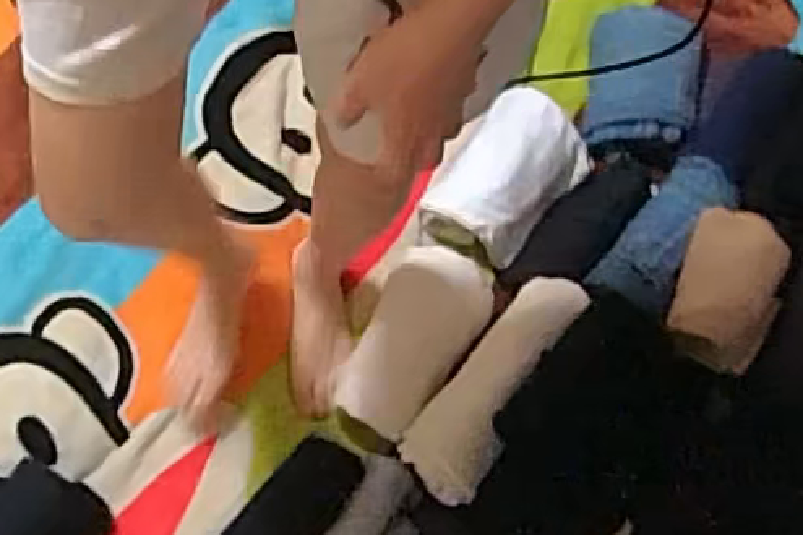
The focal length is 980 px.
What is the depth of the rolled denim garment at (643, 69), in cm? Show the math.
Edges: (641, 5), (641, 143)
True span ≈ 19.0 cm
Apparent span = 143 - 5 = 138 px
Depth = focal length × true span / apparent span = 980 × 19.0 / 138 = 134.9 cm
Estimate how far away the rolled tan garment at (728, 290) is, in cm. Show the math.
Edges: (751, 212), (709, 368)
True span ≈ 18.1 cm
Apparent span = √((751 - 709)² + (368 - 212)²) = 162 px
Depth = focal length × true span / apparent span = 980 × 18.1 / 162 = 109.5 cm
